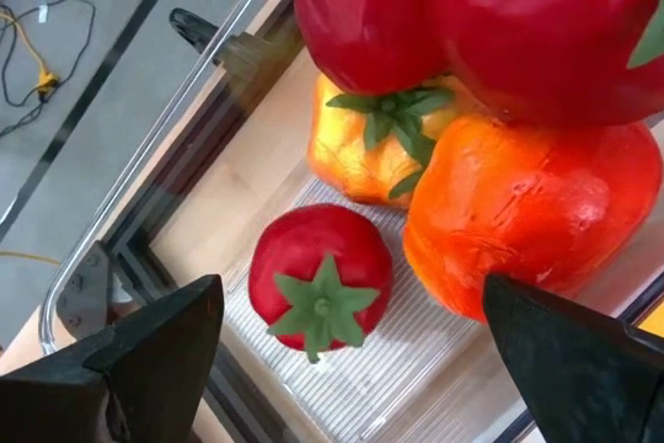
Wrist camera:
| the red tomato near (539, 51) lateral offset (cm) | right 3 |
